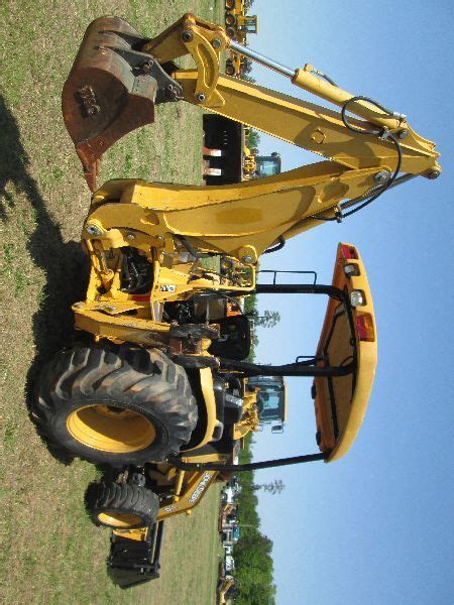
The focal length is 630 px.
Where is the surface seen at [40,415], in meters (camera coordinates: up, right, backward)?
(-1.03, -1.70, -5.70)

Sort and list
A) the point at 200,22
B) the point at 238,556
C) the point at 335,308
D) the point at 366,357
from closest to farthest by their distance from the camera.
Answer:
1. the point at 200,22
2. the point at 366,357
3. the point at 335,308
4. the point at 238,556

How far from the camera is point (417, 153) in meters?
4.89

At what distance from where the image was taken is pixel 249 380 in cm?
1611

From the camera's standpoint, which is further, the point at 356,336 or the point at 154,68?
the point at 356,336

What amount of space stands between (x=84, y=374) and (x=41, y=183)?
2260 mm

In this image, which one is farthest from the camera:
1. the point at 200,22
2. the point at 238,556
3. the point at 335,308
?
the point at 238,556

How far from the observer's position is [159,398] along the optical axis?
557 cm

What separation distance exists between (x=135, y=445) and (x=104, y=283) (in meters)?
1.70

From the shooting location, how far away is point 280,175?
526 centimetres

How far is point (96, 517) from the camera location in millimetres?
7102

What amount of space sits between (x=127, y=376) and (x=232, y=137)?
13124mm

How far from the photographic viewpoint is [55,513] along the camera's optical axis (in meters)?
6.30

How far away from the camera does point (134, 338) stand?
5621mm

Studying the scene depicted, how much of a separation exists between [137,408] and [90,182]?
2.03m

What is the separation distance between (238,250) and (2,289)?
2098 mm

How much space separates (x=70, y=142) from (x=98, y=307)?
260cm

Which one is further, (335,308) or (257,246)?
(335,308)

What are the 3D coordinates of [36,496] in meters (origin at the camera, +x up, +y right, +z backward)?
(-1.83, -1.79, -5.88)

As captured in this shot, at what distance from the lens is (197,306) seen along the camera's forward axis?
261 inches

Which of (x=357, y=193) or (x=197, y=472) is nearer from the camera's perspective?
(x=357, y=193)

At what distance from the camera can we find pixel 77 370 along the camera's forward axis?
5.46m

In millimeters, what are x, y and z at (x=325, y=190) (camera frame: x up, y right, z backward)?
(908, 794, -5051)
